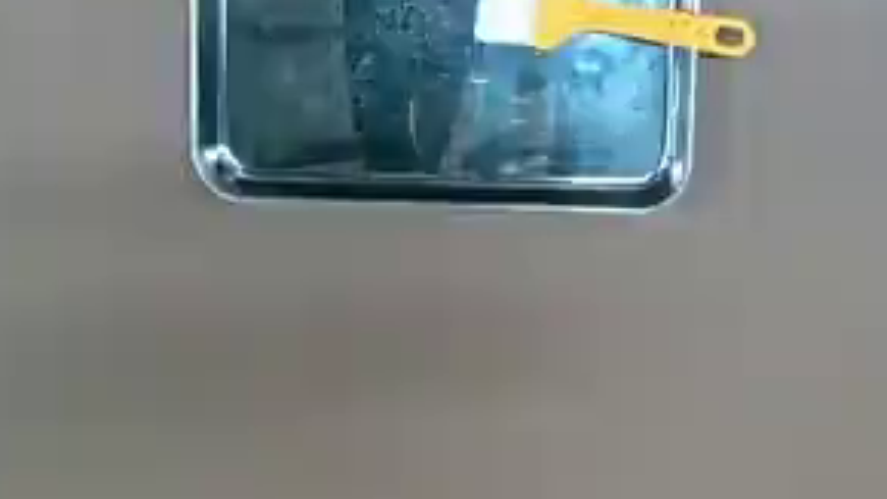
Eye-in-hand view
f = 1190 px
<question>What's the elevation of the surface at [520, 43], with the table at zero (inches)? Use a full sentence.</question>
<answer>Measured up from the table, the surface at [520, 43] is at 0.0 inches.</answer>
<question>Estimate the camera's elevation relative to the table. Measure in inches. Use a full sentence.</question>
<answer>The camera is 25.2 inches above the table.</answer>
